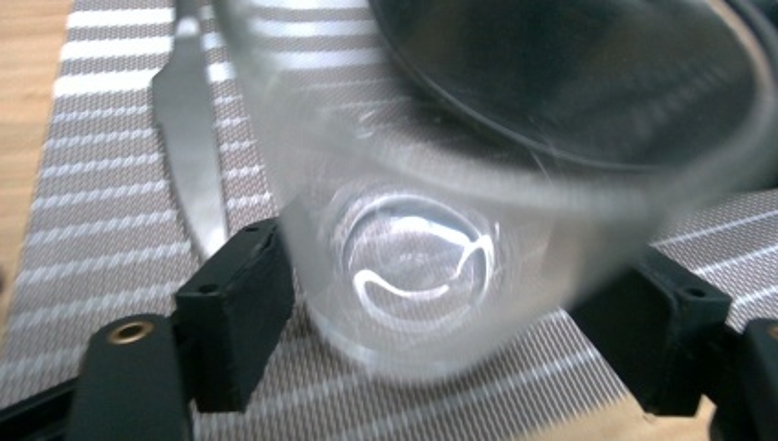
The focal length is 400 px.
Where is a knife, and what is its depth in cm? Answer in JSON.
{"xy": [178, 83], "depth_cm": 15.6}
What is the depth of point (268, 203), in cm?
12.1
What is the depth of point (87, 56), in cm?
16.0
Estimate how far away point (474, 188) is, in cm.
13.4
